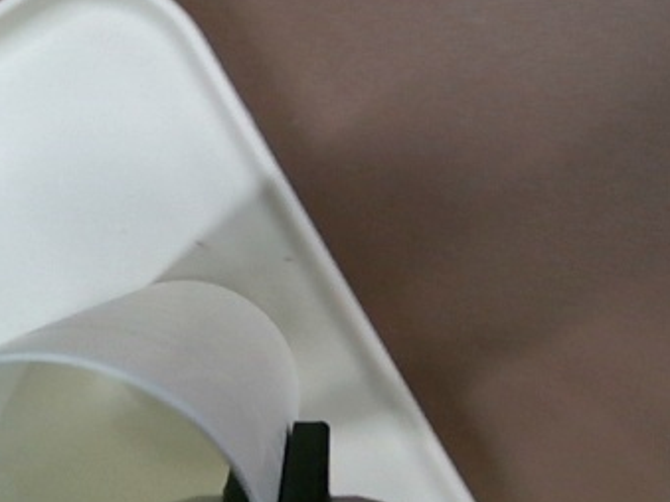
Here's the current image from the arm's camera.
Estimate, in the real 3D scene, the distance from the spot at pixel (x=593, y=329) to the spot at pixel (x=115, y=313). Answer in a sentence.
Taking depth into account, the spot at pixel (x=593, y=329) and the spot at pixel (x=115, y=313) are 12.3 cm apart.
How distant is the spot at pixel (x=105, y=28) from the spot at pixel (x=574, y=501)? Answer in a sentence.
A string stretched from the spot at pixel (x=574, y=501) to the spot at pixel (x=105, y=28) would measure 18.0 cm.
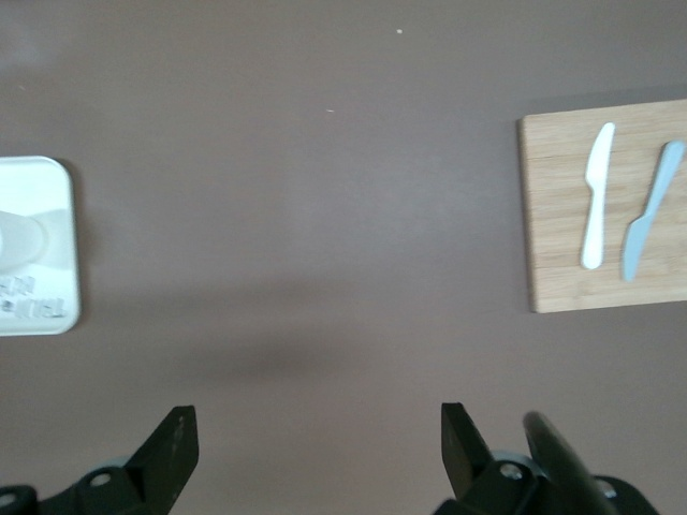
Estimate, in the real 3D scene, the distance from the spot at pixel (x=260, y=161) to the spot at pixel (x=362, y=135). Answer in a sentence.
Taking depth into account, the spot at pixel (x=260, y=161) and the spot at pixel (x=362, y=135) are 12.9 cm apart.
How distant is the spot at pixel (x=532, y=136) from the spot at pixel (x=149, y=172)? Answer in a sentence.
A string stretched from the spot at pixel (x=149, y=172) to the spot at pixel (x=532, y=136) would measure 46.8 cm.
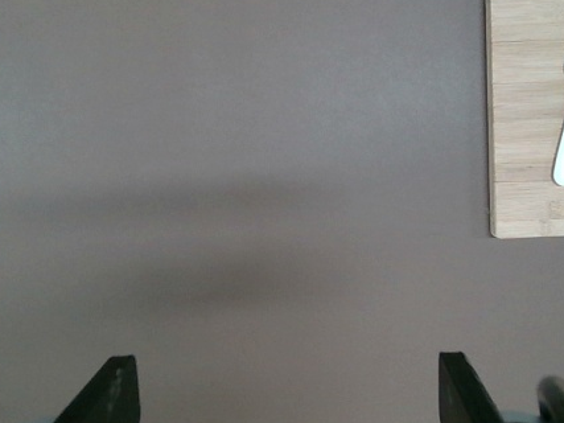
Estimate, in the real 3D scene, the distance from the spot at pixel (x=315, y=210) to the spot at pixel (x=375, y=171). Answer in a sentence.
Taking depth into account, the spot at pixel (x=315, y=210) and the spot at pixel (x=375, y=171) are 7.1 cm apart.
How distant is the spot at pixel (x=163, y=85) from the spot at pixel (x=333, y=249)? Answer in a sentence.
A string stretched from the spot at pixel (x=333, y=249) to the spot at pixel (x=163, y=85) would measure 23.0 cm.
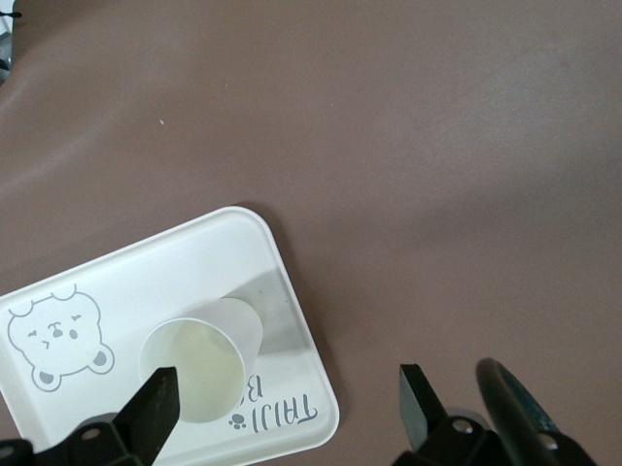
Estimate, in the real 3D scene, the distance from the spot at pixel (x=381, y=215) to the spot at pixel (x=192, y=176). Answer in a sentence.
Taking depth into account, the spot at pixel (x=381, y=215) and the spot at pixel (x=192, y=176) are 16.3 cm apart.
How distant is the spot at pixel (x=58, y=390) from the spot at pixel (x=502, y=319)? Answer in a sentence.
A string stretched from the spot at pixel (x=502, y=319) to the spot at pixel (x=58, y=390) would measure 41.7 cm.
